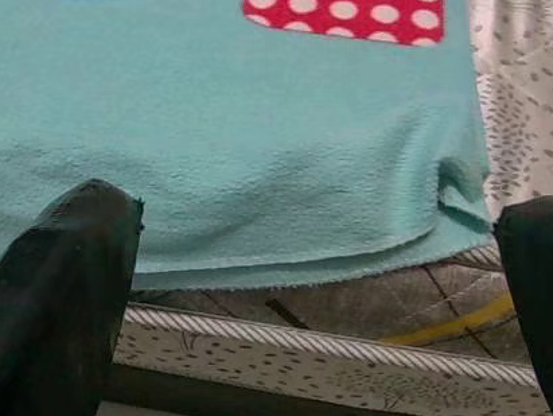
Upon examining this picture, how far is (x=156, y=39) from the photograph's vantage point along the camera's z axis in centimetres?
33.5

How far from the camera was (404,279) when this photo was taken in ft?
0.880

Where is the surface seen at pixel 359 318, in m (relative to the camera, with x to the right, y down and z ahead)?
(0.043, 0.057, 0.285)

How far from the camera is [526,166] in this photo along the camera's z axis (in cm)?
30.3

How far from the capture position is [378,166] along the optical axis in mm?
264

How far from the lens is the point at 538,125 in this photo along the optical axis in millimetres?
321

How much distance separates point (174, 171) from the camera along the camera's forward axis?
10.35 inches

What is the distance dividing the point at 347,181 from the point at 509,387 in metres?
0.158

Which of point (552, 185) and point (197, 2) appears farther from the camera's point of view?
point (197, 2)

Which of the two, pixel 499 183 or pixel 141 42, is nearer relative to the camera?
pixel 499 183

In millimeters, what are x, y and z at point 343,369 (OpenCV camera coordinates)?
(40, 96, 330)

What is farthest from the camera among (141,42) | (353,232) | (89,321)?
(141,42)

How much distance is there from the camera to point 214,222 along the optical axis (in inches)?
10.17

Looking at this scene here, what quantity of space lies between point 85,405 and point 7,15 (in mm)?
332

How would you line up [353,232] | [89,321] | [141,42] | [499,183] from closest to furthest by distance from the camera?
1. [89,321]
2. [353,232]
3. [499,183]
4. [141,42]

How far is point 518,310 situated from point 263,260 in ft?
0.566

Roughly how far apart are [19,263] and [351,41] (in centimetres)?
31.3

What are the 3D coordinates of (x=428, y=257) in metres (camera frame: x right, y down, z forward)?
(0.071, 0.023, 0.259)

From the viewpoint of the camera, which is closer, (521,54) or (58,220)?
(58,220)

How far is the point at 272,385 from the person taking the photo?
0.399m

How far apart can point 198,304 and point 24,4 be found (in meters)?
0.222

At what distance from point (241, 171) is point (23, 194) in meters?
0.107

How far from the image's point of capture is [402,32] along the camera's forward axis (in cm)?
35.5
